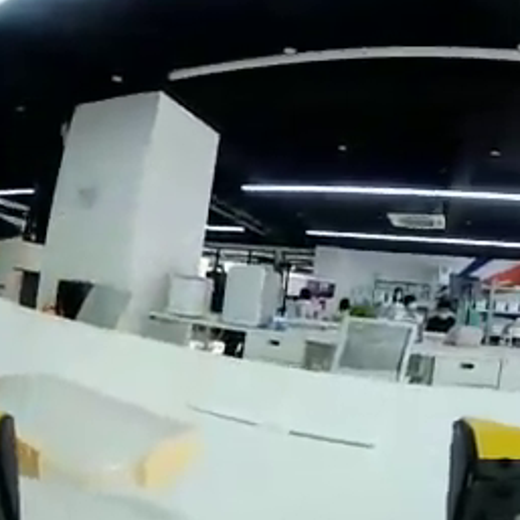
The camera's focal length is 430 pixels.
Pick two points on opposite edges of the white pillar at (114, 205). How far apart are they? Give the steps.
True span ~ 145.2 cm
Opposite edges: (56, 195), (205, 223)
Span in the image = sqrt((205 - 56)**2 + (223 - 195)**2) = 152 px
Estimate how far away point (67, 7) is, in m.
2.649
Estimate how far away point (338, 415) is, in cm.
70.7
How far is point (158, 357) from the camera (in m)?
1.143
